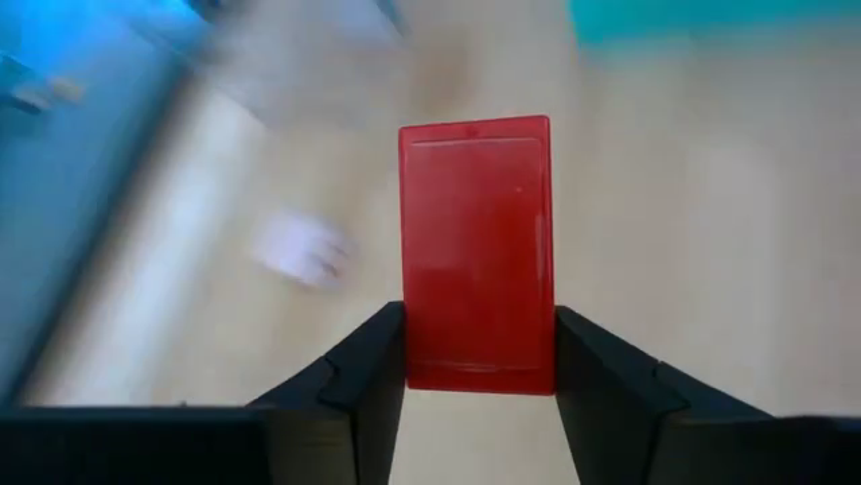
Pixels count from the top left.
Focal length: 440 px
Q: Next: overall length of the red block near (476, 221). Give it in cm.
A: 5.9 centimetres
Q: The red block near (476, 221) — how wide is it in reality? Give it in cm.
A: 3.3 centimetres
